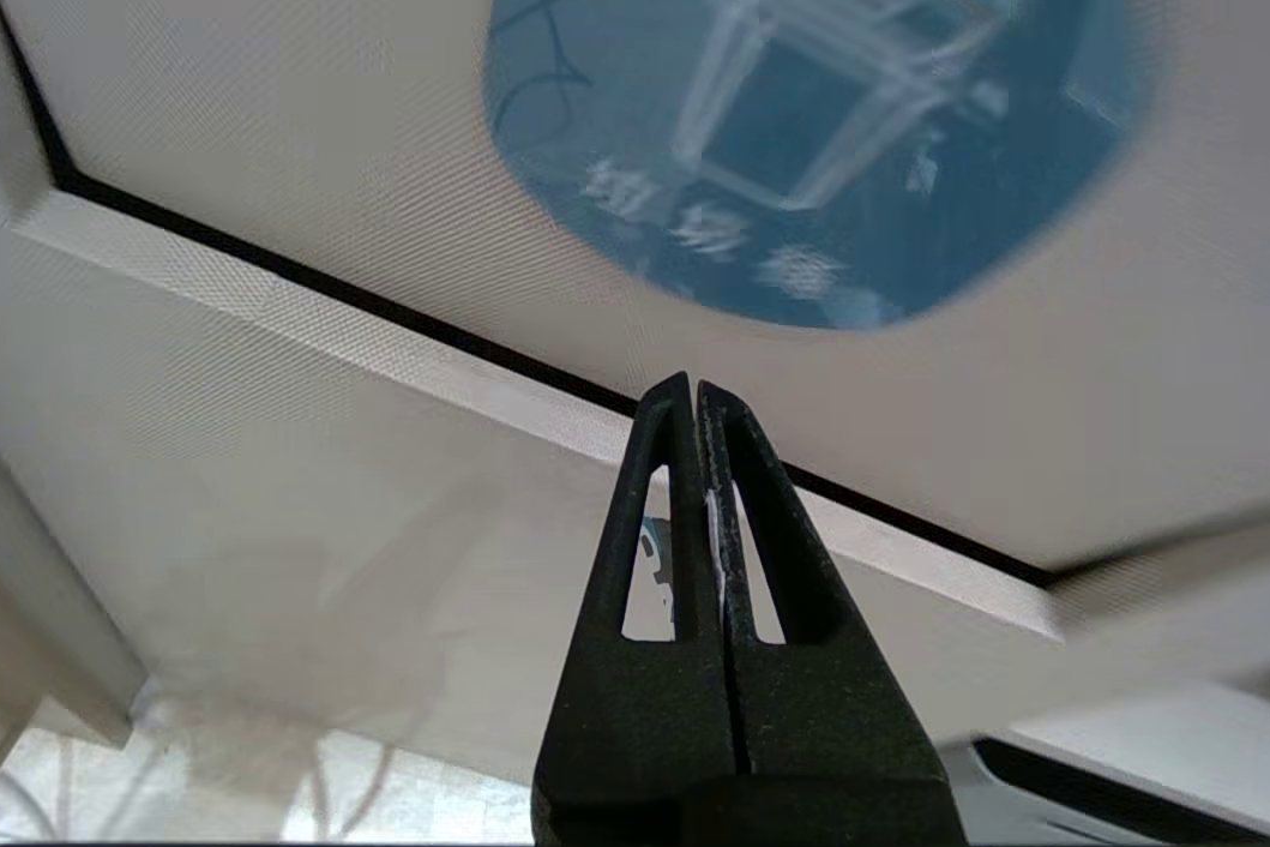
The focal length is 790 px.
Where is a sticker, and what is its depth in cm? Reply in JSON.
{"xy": [817, 143], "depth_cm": 11.6}
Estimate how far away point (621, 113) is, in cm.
11.8
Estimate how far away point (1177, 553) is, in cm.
19.4
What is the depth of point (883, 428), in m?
0.18
